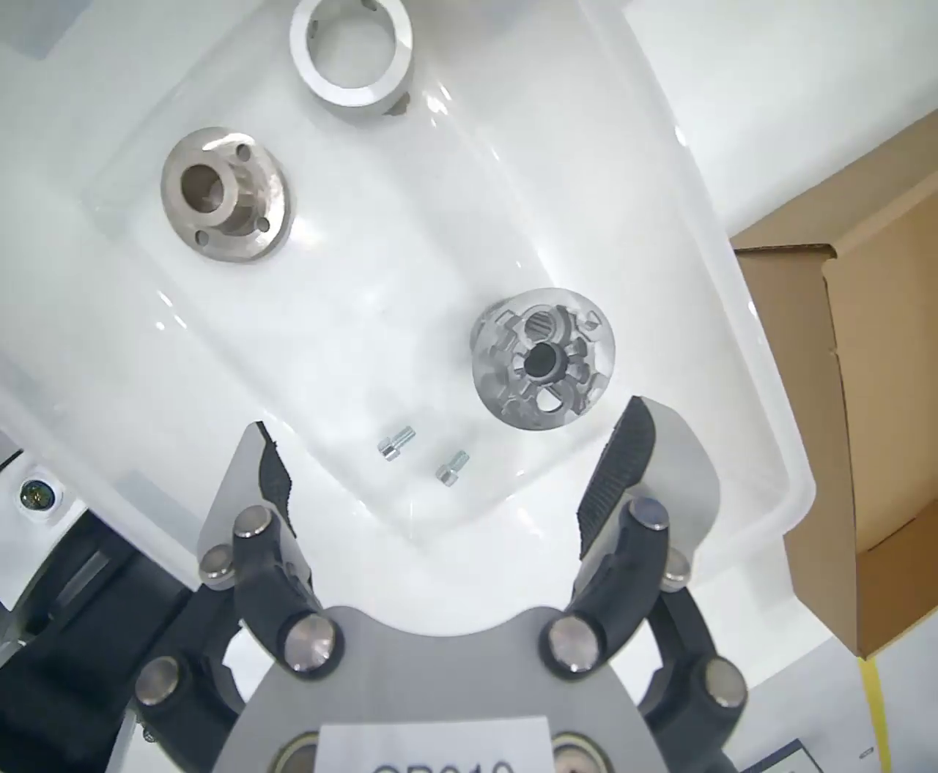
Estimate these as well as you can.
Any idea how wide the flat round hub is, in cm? Approx. 5.4cm.
